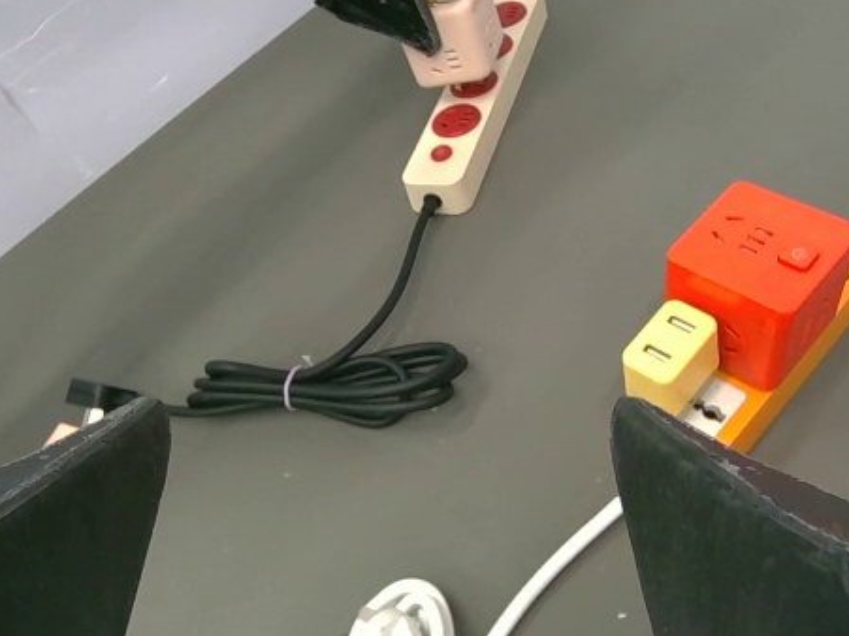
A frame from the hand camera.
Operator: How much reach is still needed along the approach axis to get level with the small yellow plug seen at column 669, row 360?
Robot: ~10.6 centimeters.
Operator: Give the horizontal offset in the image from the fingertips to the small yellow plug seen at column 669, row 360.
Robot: 11.5 centimeters to the right.
